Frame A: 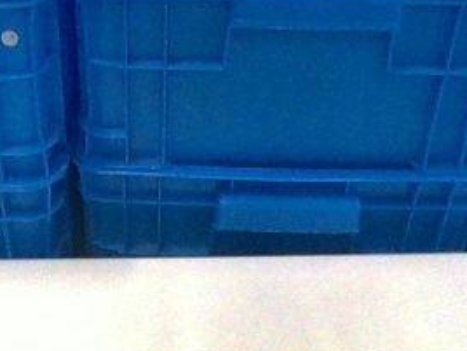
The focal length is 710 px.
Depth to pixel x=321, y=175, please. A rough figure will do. 51 centimetres
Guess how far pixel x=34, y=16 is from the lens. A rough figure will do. 41 centimetres
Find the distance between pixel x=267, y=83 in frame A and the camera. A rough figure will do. 47 centimetres
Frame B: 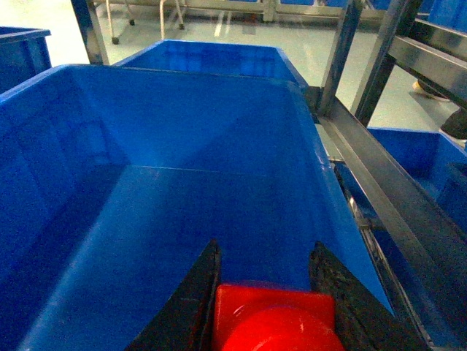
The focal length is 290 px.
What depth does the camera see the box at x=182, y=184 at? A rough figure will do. 47 centimetres
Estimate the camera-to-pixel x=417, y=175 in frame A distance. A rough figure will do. 52 centimetres
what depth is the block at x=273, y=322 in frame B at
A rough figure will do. 7 centimetres
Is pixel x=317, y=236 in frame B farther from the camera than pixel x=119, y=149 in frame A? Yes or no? no
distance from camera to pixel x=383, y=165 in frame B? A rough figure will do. 55 centimetres
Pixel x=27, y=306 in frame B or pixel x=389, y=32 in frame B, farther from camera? pixel x=389, y=32 in frame B
